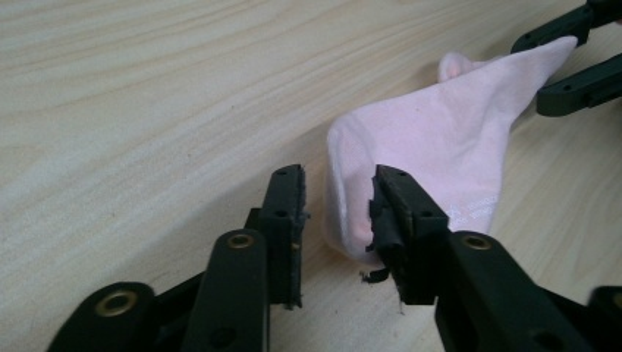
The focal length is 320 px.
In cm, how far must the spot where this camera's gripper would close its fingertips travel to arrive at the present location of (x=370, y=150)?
2.5

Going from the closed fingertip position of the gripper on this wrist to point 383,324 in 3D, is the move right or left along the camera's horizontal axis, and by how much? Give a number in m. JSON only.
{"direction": "right", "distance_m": 0.018}

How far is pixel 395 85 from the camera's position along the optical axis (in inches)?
6.73

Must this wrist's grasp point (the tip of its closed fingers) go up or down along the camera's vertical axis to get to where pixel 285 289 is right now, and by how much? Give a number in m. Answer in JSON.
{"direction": "down", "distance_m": 0.020}

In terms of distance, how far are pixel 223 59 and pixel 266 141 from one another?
0.146ft

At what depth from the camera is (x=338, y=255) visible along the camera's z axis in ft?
0.407

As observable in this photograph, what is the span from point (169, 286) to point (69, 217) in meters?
0.039

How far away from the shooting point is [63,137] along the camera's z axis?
0.361 ft

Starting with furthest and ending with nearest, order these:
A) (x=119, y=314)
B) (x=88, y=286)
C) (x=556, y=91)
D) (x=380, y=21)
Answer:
(x=380, y=21)
(x=556, y=91)
(x=88, y=286)
(x=119, y=314)

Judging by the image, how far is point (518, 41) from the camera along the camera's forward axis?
0.185 meters

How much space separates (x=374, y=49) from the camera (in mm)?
177

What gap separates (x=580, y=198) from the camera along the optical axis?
182mm

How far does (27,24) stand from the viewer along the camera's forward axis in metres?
0.122

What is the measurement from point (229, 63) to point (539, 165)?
178 mm

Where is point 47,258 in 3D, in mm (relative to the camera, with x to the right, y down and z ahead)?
(-79, 25, 95)

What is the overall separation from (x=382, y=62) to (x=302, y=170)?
10.6 cm

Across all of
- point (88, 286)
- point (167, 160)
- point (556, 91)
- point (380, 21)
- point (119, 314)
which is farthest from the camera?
point (380, 21)

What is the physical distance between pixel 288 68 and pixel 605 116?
233mm

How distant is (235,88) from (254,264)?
3.79 inches

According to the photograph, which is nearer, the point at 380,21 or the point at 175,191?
the point at 175,191

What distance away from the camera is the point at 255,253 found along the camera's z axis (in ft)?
0.221

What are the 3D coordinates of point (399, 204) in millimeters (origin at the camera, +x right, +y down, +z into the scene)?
(23, 7, 82)

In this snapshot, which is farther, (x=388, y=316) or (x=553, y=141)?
(x=553, y=141)

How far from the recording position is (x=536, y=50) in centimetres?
16.2

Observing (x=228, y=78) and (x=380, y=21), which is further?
(x=380, y=21)

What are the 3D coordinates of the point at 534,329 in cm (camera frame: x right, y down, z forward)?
(3.5, 2.4, 4.9)

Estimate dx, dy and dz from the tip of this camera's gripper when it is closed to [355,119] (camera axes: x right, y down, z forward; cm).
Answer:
(0.8, -3.0, 1.2)
